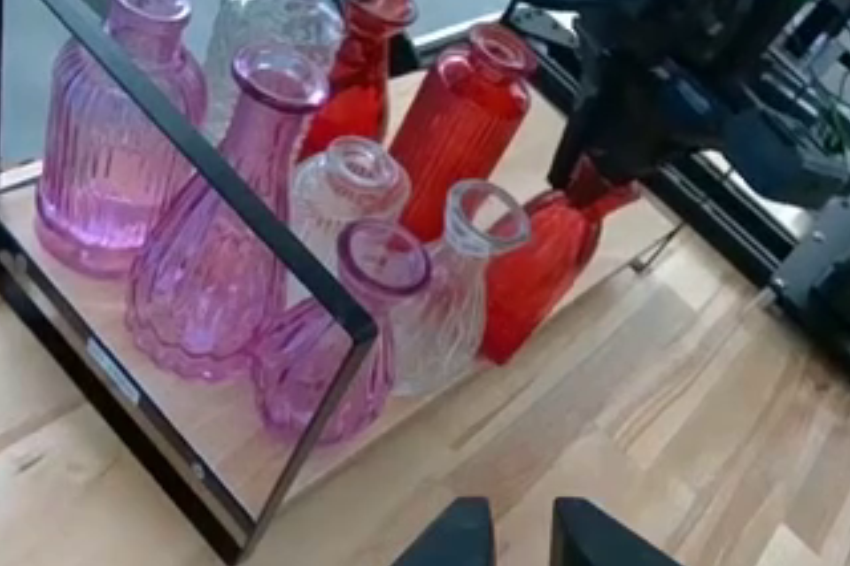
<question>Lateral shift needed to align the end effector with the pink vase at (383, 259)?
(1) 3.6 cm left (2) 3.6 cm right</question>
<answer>(1) 3.6 cm left</answer>
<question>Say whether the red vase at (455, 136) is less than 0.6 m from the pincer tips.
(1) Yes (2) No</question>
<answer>(1) Yes</answer>
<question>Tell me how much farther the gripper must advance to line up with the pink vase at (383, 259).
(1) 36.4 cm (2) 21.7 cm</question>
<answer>(2) 21.7 cm</answer>
